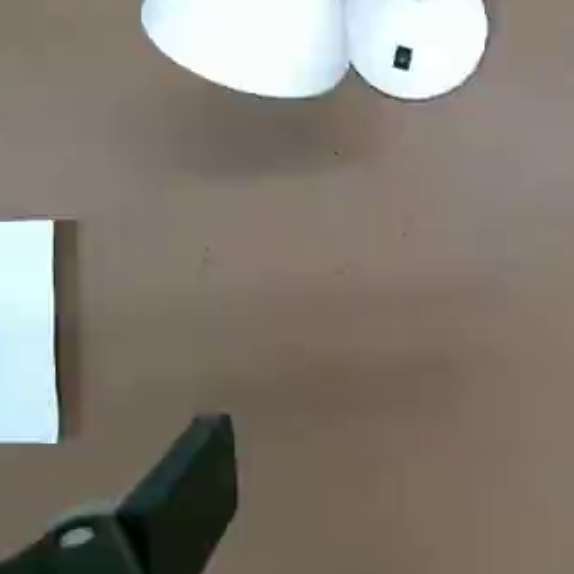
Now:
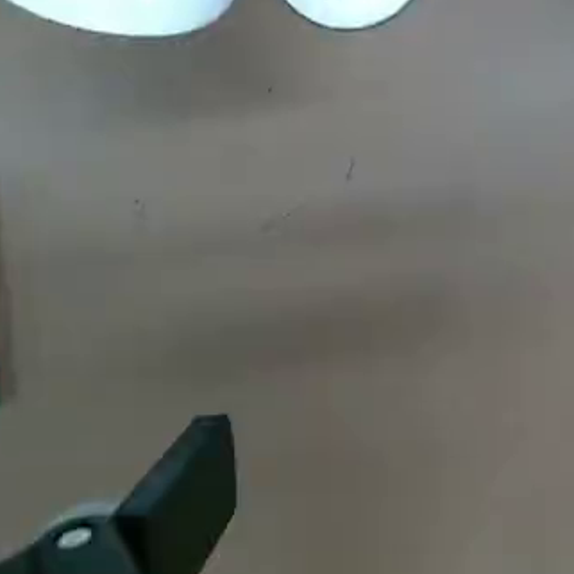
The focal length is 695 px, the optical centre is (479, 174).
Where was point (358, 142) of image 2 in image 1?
[415, 203]
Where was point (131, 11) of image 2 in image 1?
[271, 76]
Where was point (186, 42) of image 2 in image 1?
[265, 105]
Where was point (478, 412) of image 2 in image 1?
[515, 467]
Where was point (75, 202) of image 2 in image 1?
[151, 247]
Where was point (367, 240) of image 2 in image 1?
[418, 295]
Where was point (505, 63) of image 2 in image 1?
[553, 136]
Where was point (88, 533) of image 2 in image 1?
on the gripper
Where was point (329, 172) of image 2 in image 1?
[387, 230]
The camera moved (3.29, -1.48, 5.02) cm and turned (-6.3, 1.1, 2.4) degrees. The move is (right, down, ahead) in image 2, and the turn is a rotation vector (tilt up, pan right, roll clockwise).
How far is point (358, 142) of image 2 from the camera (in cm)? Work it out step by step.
Same point in image 1: (415, 203)
Lens distortion: small
With the camera's turn undone = (415, 203) rotated by (6.3, -1.1, -2.4) degrees = (401, 129)
Shift in x = 401 − 358 = 43 px
Pixels from centre = 401 − 479 = -78 px
Depth = (focal length × move right − pixels from centre × move ahead) / shift = (695 × 3.29 − (-78) × 5.02) / 43 = (2286.55 − (-391.56)) / 43 = 2678.11 / 43 = 62.3 cm
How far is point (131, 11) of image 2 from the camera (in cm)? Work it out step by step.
Same point in image 1: (271, 76)
Lens distortion: small
With the camera's turn undone = (271, 76) rotated by (6.3, -1.1, -2.4) degrees = (246, 5)
Shift in x = 246 − 131 = 115 px
Pixels from centre = 246 − 479 = -233 px
Depth = (focal length × move right − pixels from centre × move ahead) / shift = (695 × 3.29 − (-233) × 5.02) / 115 = (2286.55 − (-1169.66)) / 115 = 3456.21 / 115 = 30.1 cm
